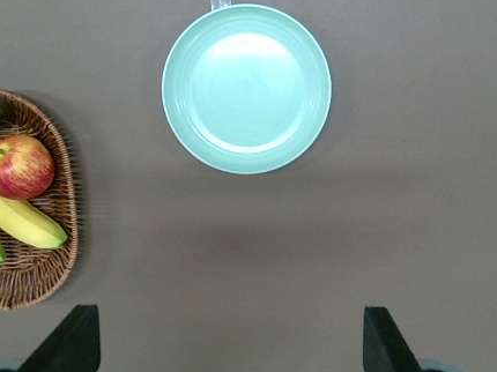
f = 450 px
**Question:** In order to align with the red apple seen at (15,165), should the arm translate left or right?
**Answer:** Left.

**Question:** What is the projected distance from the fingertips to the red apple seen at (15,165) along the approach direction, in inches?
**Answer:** ~13.0 inches.

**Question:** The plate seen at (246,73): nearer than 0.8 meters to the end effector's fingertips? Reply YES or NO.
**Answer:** YES.

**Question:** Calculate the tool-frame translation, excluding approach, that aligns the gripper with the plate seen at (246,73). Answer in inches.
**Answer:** 0.3 inches left / 4.6 inches up.

